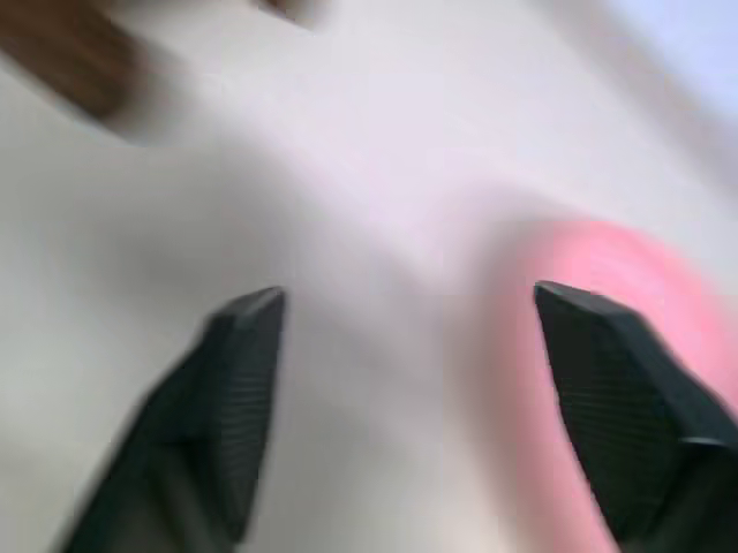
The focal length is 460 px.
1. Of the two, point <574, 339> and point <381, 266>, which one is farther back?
Point <381, 266>.
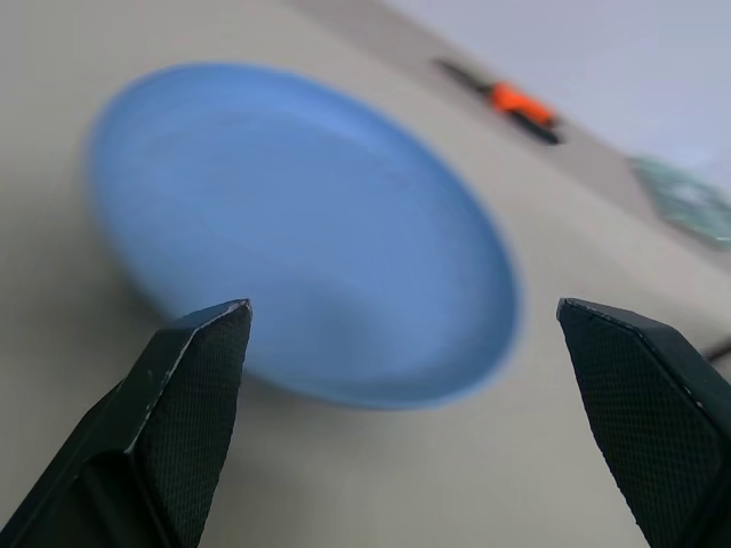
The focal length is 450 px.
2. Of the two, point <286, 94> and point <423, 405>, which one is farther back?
Point <286, 94>.
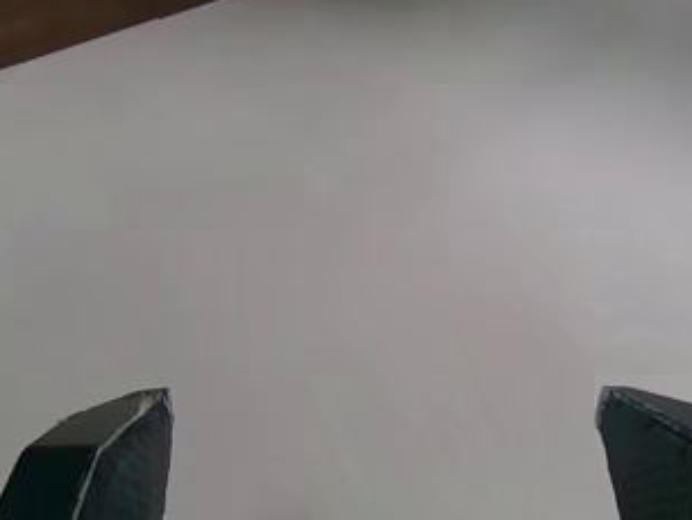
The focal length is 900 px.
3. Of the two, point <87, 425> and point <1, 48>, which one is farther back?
Point <1, 48>.
